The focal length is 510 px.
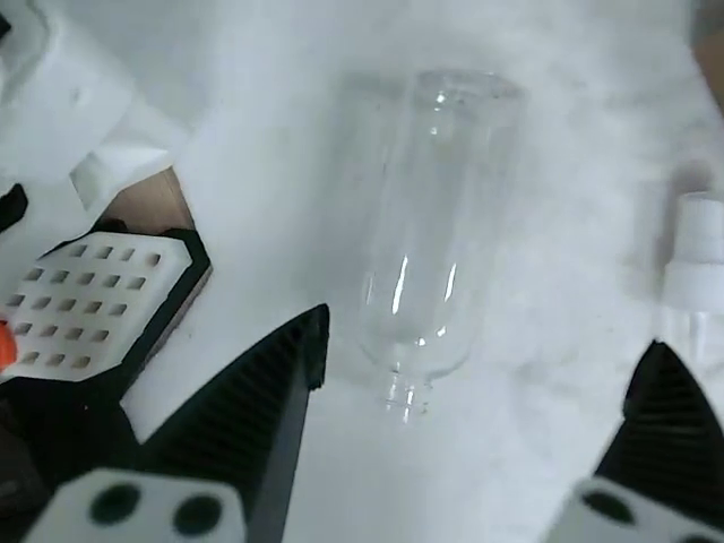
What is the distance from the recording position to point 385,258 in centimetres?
19.8

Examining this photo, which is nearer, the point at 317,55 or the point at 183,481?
the point at 183,481

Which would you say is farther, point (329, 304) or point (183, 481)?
point (329, 304)

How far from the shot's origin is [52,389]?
187mm

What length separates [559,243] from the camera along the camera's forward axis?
198 millimetres

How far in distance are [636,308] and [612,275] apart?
15 millimetres

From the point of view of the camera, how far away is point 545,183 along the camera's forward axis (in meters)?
0.200

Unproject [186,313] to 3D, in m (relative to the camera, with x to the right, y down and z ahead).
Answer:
(-0.072, 0.016, 0.199)

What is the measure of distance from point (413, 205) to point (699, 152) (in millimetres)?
114

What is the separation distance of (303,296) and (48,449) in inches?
4.17

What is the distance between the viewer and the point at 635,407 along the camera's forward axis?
0.097m

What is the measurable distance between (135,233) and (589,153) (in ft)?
0.596

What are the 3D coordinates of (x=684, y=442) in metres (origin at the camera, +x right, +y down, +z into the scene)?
(0.054, 0.030, 0.088)

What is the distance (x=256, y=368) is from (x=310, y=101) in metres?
0.128

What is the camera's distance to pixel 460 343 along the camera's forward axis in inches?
7.78

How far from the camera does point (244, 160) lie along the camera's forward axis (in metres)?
0.201

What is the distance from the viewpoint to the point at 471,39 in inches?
8.01

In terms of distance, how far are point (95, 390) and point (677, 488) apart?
187 mm

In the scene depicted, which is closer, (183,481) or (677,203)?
(183,481)

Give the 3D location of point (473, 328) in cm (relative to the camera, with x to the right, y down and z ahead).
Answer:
(3.9, 2.2, 19.7)

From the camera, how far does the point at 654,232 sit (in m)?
0.199
